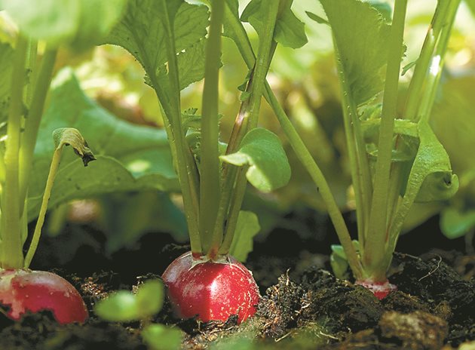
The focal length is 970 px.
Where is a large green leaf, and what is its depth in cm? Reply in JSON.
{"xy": [108, 145], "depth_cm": 44.9}
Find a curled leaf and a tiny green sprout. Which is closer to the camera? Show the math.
Curled leaf: pixel (426, 177), depth ≈ 30.9 cm
Tiny green sprout: pixel (133, 303), depth ≈ 22.7 cm
Depths: 22.7 < 30.9
Closer to the camera: tiny green sprout
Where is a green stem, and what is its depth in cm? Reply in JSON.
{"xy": [355, 156], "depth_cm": 33.2}
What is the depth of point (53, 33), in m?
0.219
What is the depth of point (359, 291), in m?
0.293
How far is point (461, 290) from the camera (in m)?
0.307
